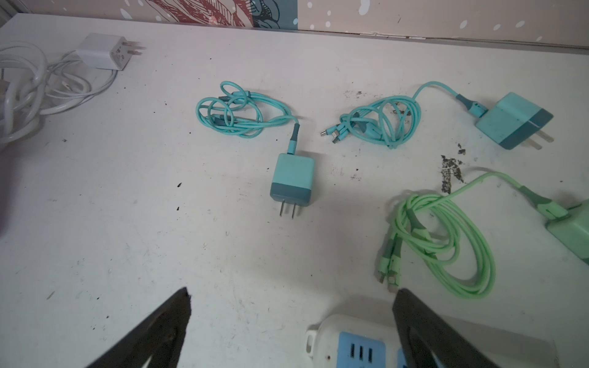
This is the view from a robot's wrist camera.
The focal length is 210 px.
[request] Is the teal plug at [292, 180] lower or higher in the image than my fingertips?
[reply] higher
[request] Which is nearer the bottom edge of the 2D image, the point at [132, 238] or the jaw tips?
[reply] the jaw tips
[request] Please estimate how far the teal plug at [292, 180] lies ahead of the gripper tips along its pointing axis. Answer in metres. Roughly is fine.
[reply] 0.13 metres
